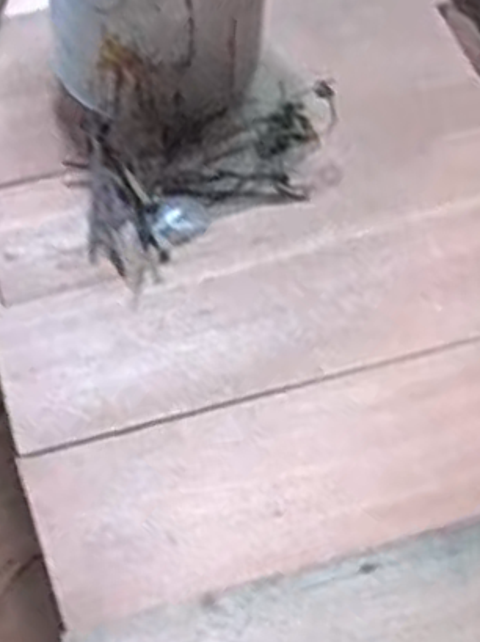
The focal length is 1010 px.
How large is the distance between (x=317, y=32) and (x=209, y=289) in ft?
0.938

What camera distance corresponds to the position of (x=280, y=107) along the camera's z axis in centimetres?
82.9

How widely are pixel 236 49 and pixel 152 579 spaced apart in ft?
1.388

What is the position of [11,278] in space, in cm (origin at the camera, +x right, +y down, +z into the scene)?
(-17.2, -3.1, 76.3)

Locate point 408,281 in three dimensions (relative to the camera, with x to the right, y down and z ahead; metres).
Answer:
(0.126, -0.028, 0.773)

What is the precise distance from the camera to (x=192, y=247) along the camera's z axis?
2.549ft

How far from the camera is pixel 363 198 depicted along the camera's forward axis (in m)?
0.818

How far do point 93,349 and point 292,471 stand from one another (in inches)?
6.76

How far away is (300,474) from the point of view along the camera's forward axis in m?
0.674

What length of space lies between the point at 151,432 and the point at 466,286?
0.874 feet

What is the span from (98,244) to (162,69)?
14.5cm

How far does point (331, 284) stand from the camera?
0.766 metres

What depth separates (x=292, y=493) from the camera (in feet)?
2.184

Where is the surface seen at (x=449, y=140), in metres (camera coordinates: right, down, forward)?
(0.169, -0.144, 0.855)

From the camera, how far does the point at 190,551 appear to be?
64.1cm

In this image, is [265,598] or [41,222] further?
[41,222]

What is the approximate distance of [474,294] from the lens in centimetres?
77.2

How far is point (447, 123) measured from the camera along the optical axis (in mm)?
864

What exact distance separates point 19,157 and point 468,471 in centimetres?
45.4
